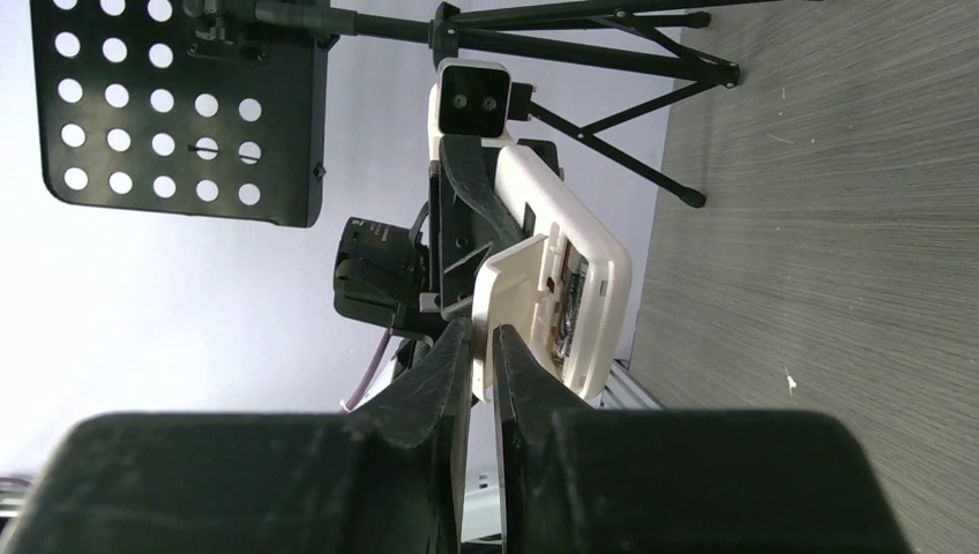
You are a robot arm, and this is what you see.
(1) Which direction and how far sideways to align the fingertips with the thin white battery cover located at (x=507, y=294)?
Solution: 8 mm to the right
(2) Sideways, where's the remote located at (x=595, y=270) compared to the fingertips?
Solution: 31 mm to the right
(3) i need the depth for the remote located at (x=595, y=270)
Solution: approximately 138 mm
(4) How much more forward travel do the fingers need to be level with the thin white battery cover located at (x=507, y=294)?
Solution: approximately 10 mm
